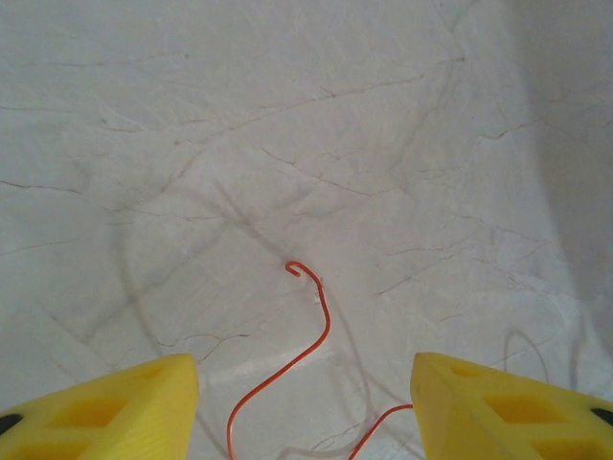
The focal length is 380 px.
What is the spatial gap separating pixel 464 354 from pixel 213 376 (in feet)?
0.49

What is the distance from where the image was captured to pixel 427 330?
0.20 metres

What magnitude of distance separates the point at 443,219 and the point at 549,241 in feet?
0.35

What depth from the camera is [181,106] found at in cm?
14.2

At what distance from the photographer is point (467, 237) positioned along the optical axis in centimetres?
21.9

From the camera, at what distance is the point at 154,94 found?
5.40 inches

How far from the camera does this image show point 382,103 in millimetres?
187

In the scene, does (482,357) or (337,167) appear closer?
(337,167)

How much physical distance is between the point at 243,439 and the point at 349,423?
0.05 metres

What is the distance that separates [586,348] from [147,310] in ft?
1.05

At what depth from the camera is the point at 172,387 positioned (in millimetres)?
78

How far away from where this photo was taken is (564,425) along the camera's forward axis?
0.06 metres

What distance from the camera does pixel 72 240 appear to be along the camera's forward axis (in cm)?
12.6

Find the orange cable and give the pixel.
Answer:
(328, 325)

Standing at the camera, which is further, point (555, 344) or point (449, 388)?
point (555, 344)

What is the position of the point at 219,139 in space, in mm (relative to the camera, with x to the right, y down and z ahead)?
(-32, -36, 149)

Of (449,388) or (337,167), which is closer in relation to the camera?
(449,388)

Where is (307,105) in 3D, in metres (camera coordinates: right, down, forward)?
(0.003, -0.056, 0.168)
